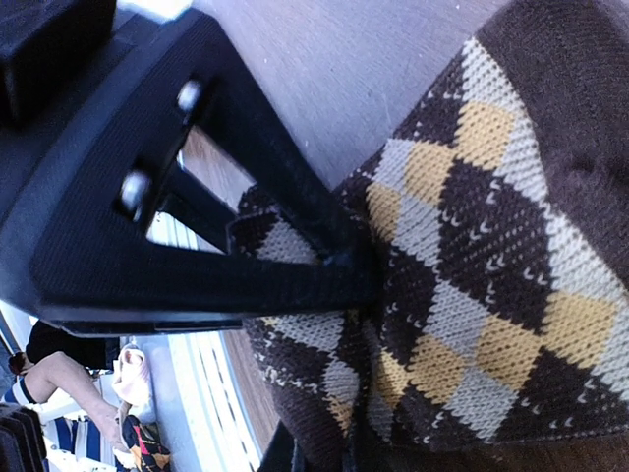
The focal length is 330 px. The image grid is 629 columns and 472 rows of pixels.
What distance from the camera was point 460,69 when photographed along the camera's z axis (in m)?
0.061

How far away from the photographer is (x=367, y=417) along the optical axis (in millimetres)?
76

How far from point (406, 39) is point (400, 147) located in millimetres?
35

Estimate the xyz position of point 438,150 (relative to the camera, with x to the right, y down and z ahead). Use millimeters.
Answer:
(25, -17, 64)

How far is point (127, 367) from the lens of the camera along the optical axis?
402 millimetres

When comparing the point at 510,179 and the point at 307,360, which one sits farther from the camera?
the point at 307,360

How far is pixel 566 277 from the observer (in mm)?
43

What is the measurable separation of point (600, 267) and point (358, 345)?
56mm

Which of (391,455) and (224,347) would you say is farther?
(224,347)

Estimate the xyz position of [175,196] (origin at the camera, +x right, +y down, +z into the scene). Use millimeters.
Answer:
(-43, -11, 93)

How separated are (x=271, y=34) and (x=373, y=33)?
0.076 metres

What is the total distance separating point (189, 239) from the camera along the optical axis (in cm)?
23.3

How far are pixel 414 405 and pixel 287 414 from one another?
1.12 inches

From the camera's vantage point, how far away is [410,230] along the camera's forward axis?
7.0 centimetres

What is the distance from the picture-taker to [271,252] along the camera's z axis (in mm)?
81

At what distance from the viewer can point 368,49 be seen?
0.300 feet

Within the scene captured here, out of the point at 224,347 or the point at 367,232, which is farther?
the point at 224,347

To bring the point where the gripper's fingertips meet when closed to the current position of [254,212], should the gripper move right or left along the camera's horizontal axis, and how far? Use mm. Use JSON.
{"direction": "left", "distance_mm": 18}

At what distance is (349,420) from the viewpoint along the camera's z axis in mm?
67

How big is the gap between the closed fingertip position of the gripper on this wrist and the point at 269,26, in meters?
0.171

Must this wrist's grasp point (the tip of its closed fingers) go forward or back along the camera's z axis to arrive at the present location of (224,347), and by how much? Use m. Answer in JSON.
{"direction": "forward", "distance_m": 0.087}

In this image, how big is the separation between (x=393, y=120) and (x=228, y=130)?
0.145 feet

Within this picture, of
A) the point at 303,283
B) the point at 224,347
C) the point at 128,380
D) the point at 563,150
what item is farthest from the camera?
the point at 128,380

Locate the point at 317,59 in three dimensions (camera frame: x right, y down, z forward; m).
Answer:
(-0.001, -0.065, 0.112)

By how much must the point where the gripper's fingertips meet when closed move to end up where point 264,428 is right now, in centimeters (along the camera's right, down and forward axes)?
(-2.8, 3.9, 4.8)

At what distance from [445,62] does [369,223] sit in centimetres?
4.5

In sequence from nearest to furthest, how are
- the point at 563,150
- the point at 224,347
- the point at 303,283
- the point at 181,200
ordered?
the point at 563,150, the point at 303,283, the point at 181,200, the point at 224,347
